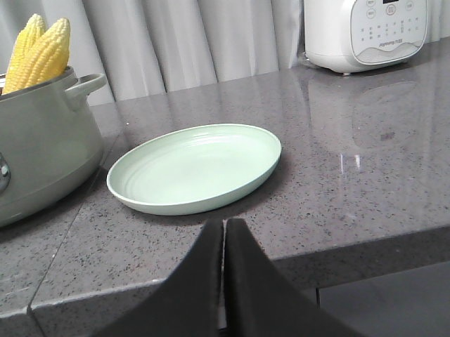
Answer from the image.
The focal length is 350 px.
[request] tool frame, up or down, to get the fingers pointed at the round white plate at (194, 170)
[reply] It's down in the gripper's frame.
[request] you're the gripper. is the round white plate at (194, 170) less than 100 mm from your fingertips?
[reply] no
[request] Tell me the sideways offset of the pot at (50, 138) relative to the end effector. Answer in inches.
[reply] It comes to 7 in to the left.
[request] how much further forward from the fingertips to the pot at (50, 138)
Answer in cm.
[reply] 26 cm forward.
